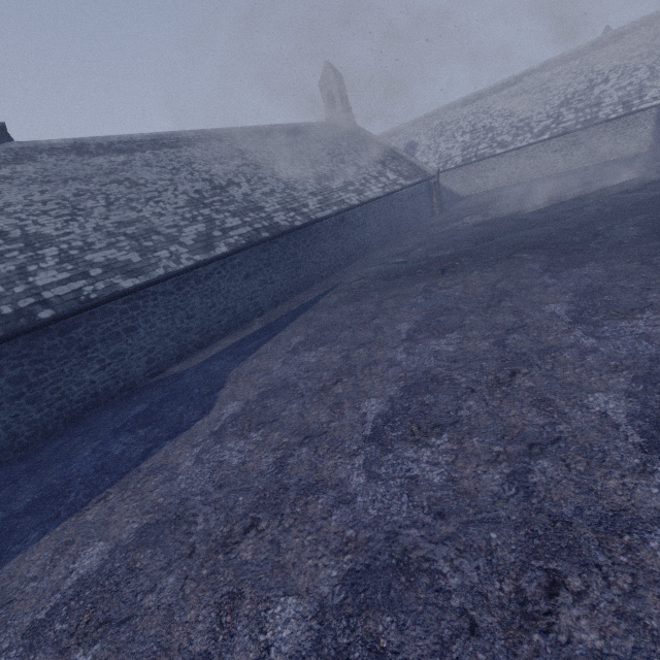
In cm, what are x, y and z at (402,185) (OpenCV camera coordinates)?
(489, -974, 2219)

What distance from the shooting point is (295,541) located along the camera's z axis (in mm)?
3939

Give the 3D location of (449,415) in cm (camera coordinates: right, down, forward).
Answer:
(185, 132, 513)

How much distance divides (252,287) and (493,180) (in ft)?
92.4

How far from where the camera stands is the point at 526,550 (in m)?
3.14

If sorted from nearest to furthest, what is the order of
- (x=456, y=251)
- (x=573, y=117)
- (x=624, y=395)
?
(x=624, y=395)
(x=456, y=251)
(x=573, y=117)

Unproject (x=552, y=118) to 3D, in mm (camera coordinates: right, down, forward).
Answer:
(18498, -17640, 27469)

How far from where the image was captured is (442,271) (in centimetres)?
1202

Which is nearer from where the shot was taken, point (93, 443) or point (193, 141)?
point (93, 443)

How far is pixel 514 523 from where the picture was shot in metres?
3.40

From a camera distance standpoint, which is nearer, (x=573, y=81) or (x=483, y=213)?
(x=483, y=213)

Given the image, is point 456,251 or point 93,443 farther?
point 456,251

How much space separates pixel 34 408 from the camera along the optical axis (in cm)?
862

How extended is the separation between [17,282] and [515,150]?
114 ft

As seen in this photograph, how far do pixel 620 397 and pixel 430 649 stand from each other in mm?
3949

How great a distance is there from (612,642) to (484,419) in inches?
103

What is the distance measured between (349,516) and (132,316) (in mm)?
9333

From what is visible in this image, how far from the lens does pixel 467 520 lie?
3.57m

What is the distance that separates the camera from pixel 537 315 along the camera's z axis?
7.13 metres

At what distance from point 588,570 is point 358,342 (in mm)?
6150

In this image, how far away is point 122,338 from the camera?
10078mm

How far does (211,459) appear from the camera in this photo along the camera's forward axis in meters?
5.89

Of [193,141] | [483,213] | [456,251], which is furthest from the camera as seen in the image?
[483,213]
